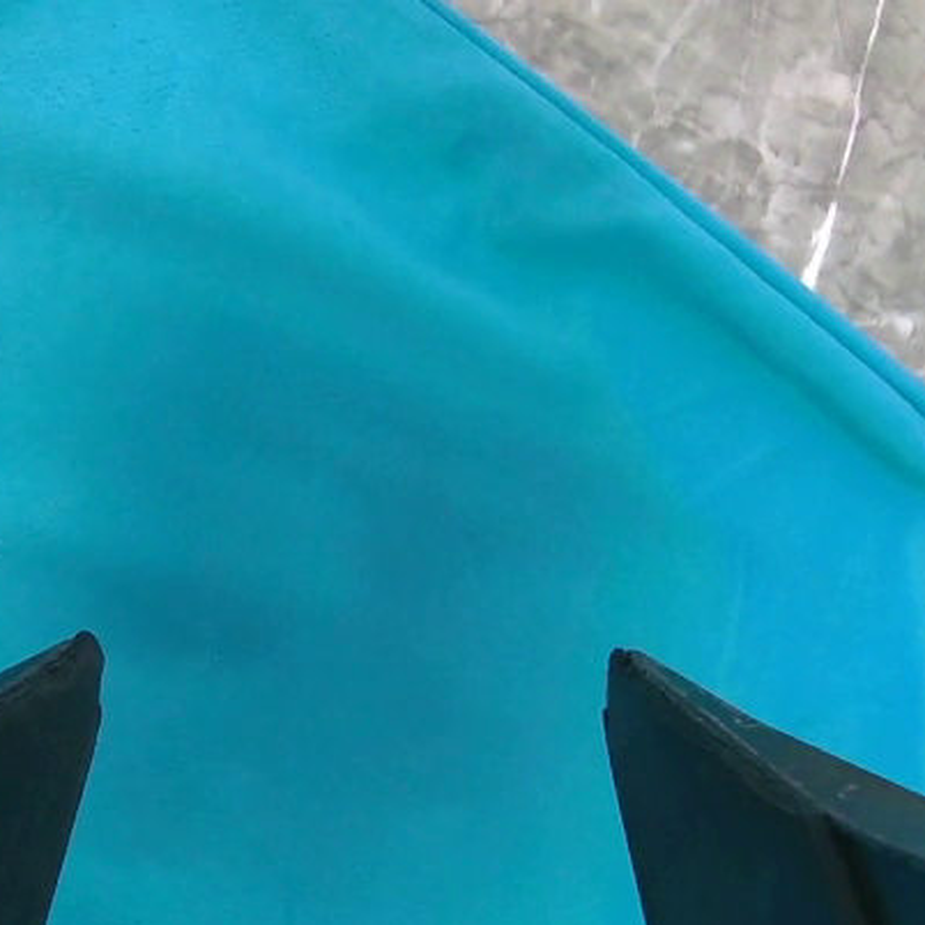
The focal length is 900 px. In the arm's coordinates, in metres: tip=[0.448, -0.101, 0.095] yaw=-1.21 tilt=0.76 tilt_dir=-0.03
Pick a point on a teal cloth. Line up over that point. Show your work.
Teal cloth: at (247, 339)
Going straight down, the gripper lands at: (254, 573)
Gap right in the picture ≈ -0.001 m
Gap up in the picture ≈ 0.056 m
Picture right, in the arm's axes = (cos(yaw), sin(yaw)) = (cos(-1.21), sin(-1.21)) = (0.353, -0.936)
Picture up, in the arm's axes = (-sin(yaw), cos(yaw)) = (0.936, 0.353)
Move = gap right · picture right + gap up · picture up = -0.001 · (0.353, -0.936) + 0.056 · (0.936, 0.353) = (0.052, 0.021) m
Target = tip + move = (0.448, -0.101) + (0.052, 0.021) = (0.500, -0.080) m
Length of the move = √(0.052² + 0.021²) = 0.056 m
Lined up already (within 0.02 m)? 0.056 ≥ 0.02, so no
